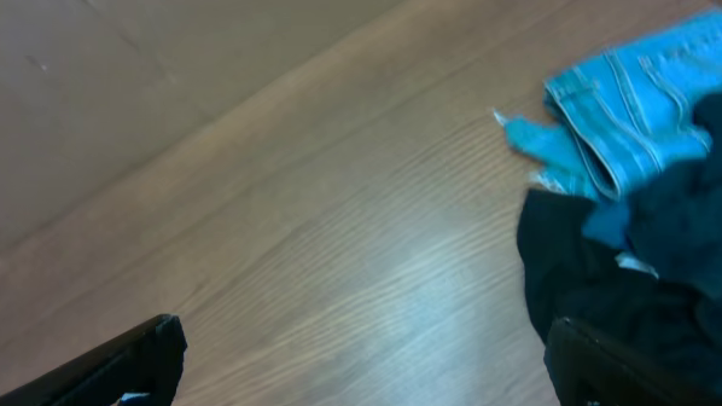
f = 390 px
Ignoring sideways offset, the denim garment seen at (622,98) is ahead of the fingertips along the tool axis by 35 cm.
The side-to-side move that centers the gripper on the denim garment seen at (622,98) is 27 cm to the right.
